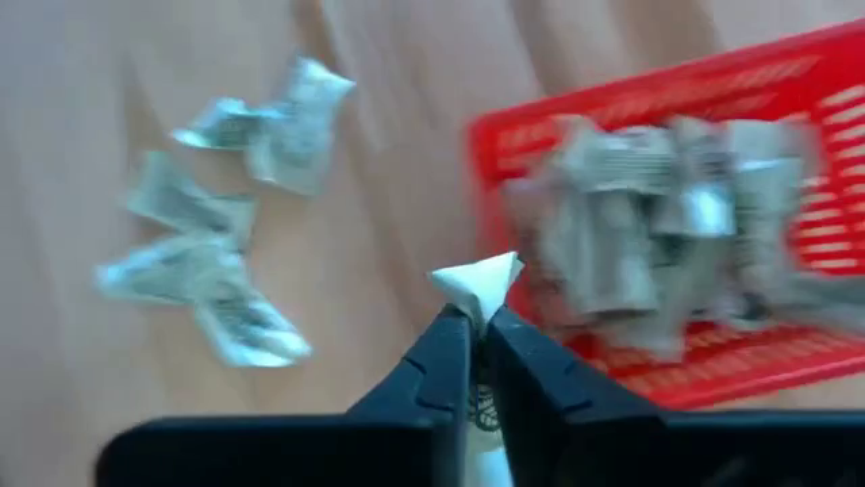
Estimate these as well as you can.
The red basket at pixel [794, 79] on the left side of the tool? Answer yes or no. no
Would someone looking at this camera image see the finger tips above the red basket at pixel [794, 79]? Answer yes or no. no
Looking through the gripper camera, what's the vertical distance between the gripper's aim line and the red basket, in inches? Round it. up: 2
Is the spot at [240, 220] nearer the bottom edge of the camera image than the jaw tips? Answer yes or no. no
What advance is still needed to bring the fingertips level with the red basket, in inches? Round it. 3
